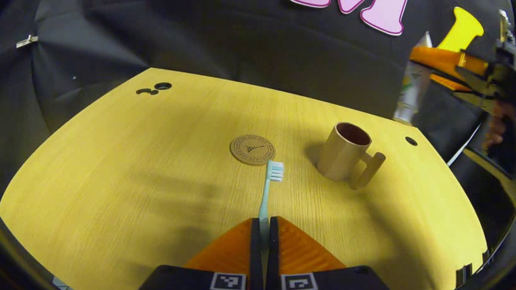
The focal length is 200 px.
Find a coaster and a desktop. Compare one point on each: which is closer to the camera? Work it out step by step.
Coaster: at (252, 150), depth ≈ 41.3 cm
Desktop: at (116, 184), depth ≈ 25.8 cm
Comparison: 25.8 < 41.3
Closer to the camera: desktop
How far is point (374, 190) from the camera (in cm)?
38.6
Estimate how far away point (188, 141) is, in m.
0.39
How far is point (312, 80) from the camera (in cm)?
63.3
